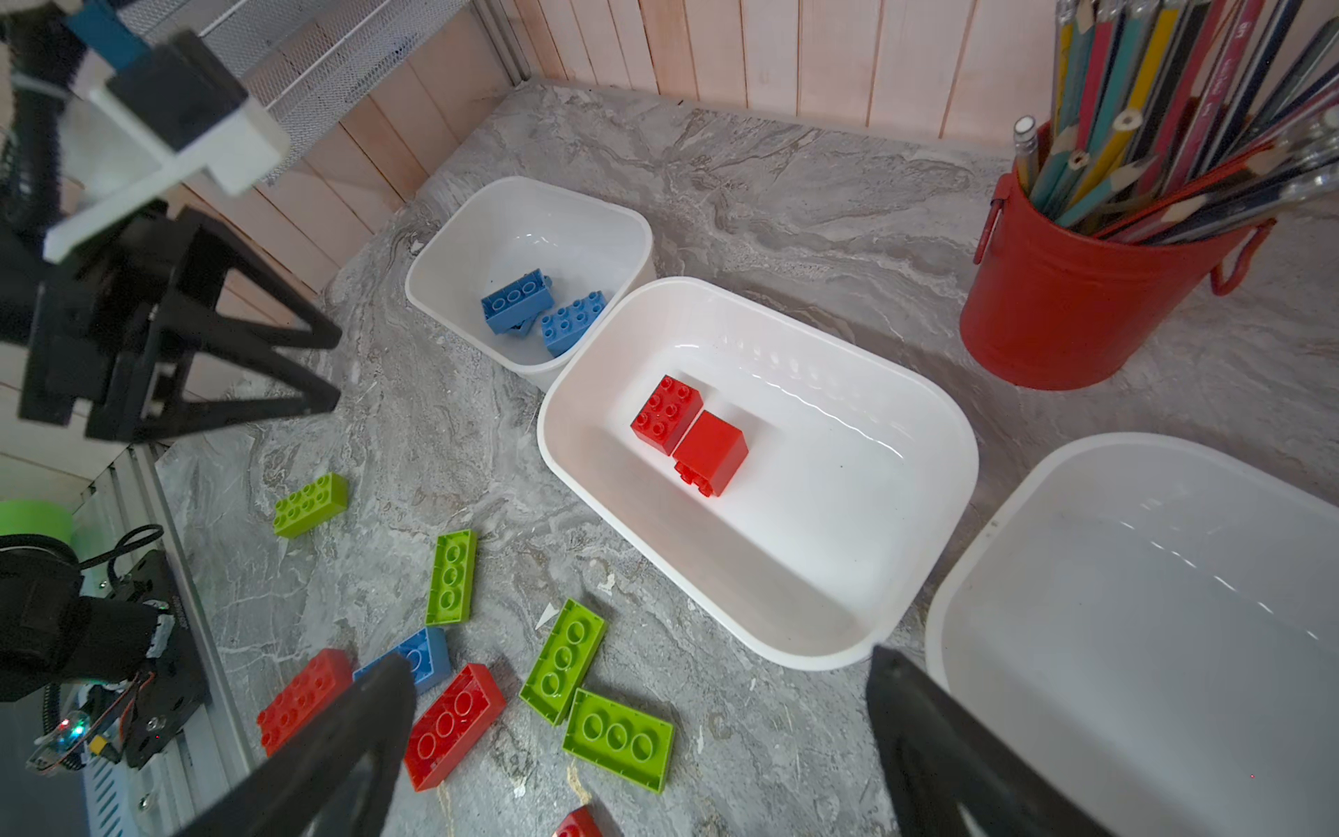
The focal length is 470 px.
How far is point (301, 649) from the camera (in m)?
0.39
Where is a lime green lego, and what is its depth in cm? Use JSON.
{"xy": [555, 678], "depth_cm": 30.5}
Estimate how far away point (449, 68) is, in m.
0.68
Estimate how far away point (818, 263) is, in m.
0.40
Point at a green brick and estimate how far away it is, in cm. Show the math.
Location: (616, 736)
Endpoints: (570, 721), (668, 760)
Span in the image = √((668 - 570)² + (760 - 721)²) = 105 px
Physical span ≈ 6.4 cm
Depth = focal length · physical span / span in the image = 470 · 6.4 / 105 = 28.6 cm
